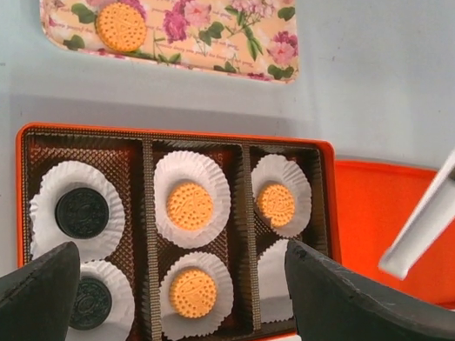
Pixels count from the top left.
- After turning the image 90 degrees counterclockwise, is the liner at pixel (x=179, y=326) above or below the white paper cup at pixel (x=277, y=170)?
- below
- Would a small move of the gripper to the camera's left take it farther from the white paper cup?
- yes
